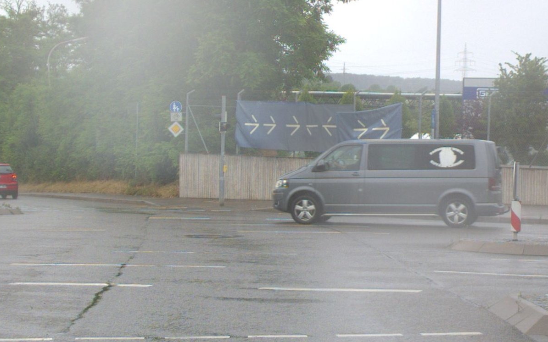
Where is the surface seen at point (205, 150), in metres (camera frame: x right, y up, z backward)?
(-2.38, 0.71, -54.89)

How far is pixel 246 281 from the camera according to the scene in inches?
743

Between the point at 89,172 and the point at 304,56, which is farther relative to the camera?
the point at 89,172

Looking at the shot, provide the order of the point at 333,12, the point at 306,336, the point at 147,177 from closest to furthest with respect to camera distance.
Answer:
1. the point at 306,336
2. the point at 333,12
3. the point at 147,177

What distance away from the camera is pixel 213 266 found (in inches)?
839

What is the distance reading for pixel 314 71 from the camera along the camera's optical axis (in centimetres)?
5456

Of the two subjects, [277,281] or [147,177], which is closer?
[277,281]

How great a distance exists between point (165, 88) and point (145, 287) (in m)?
43.2

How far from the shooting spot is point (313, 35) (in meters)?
55.2

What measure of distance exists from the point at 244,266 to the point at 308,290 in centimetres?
413

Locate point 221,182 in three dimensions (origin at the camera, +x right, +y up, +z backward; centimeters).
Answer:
(-174, -37, -5193)

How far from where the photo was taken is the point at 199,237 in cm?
2902

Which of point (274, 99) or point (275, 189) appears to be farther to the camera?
point (274, 99)

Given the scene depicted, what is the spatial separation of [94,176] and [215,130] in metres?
21.7

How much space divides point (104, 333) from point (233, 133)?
4184cm

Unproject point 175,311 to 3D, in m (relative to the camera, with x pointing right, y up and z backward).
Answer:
(-0.95, -1.35, -15.19)

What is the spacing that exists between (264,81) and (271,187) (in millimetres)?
4811

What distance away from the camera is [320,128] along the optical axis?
48857 mm

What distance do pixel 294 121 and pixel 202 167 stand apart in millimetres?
4415

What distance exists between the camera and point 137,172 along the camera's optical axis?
66.7m

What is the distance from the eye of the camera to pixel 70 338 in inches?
508

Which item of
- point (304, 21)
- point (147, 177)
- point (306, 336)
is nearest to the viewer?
point (306, 336)

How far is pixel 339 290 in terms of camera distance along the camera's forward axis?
17401 mm
